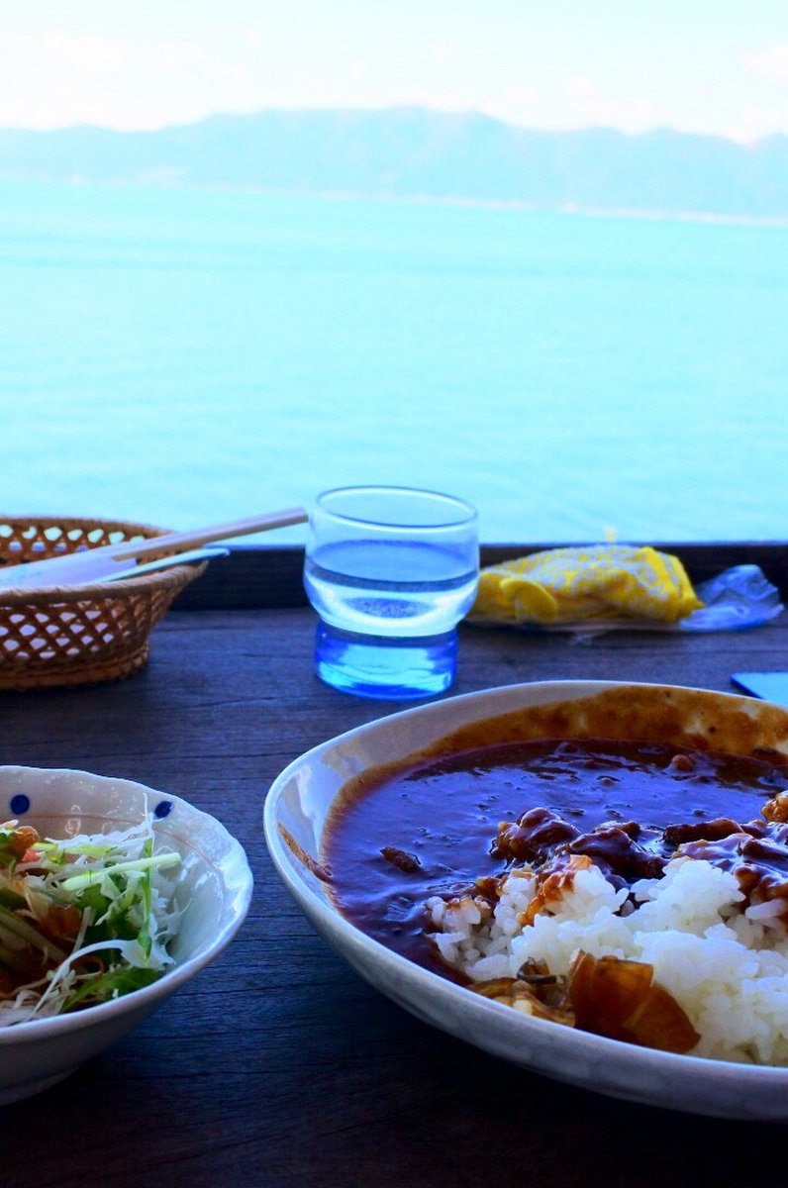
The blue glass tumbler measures 73 mm across.
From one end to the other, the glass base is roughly 61 mm.
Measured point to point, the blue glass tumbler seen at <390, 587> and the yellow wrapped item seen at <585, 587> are 143 mm apart.
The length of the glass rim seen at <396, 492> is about 73 mm.
